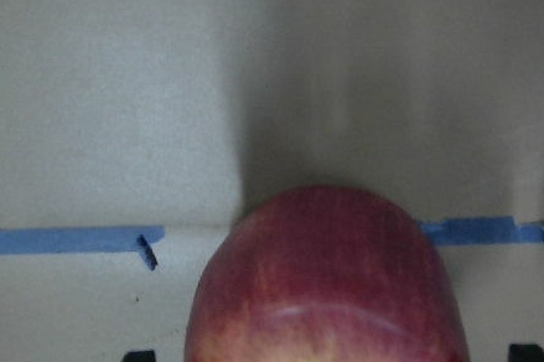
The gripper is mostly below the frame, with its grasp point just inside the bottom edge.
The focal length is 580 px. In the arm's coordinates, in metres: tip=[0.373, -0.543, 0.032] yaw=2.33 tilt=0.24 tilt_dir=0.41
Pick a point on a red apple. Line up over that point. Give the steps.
Red apple: at (326, 341)
Spot straight below the gripper: (328, 360)
Error right in the image ≈ 0.000 m
Error up in the image ≈ 0.028 m
Image right, in the arm's axes = (cos(yaw), sin(yaw)) = (cos(2.33), sin(2.33)) = (-0.688, 0.725)
Image up, in the arm's axes = (-sin(yaw), cos(yaw)) = (-0.725, -0.688)
Move = error right · image right + error up · image up = 0.000 · (-0.688, 0.725) + 0.028 · (-0.725, -0.688) = (-0.020, -0.019) m
Target = tip + move = (0.373, -0.543) + (-0.020, -0.019) = (0.353, -0.562) m
Length of the move = √((-0.020)² + (-0.019)²) = 0.028 m
Already lined up (within 0.02 m)? 0.028 ≥ 0.02, so no
